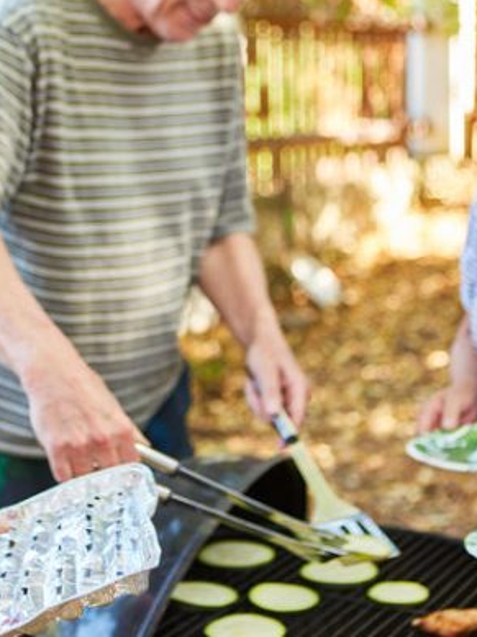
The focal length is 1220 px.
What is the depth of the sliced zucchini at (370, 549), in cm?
234.8
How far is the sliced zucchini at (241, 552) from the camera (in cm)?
241.8
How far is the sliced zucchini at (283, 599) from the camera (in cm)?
220.5
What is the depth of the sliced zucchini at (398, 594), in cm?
221.1
